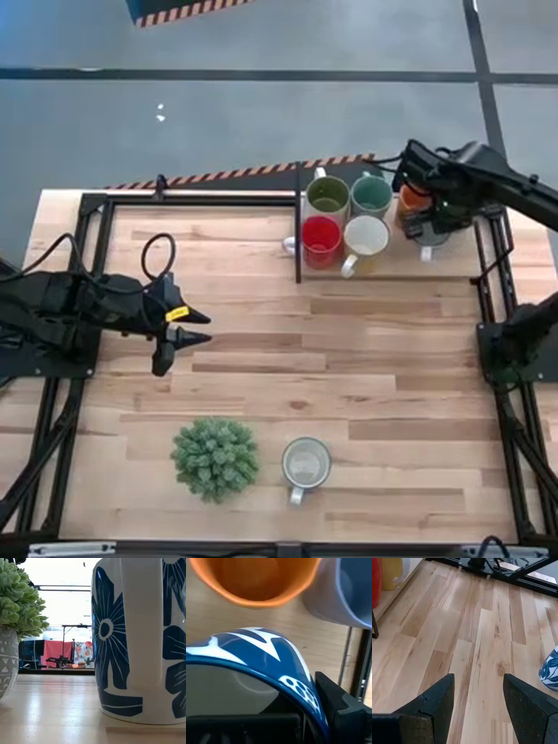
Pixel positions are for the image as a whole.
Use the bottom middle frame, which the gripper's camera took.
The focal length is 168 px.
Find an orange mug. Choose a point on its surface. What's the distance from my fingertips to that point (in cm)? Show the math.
Where the fingertips would meet: pixel (308, 679), depth ≈ 10.9 cm
Orange mug: pixel (255, 579), depth ≈ 19.5 cm
Forward = object depth - fingertip depth = 19.5 - 10.9 = 8.6 cm
Right of the fingertips ≈ -5.4 cm
Down from the fingertips ≈ -10.3 cm
Straight-line distance = sqrt(forward^2 + right^2 + down^2) = sqrt(8.6^2 + (-5.4)^2 + (-10.3)^2) = 14.5 cm
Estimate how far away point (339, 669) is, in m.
0.250
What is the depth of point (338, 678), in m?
0.252
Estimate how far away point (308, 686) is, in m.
0.075
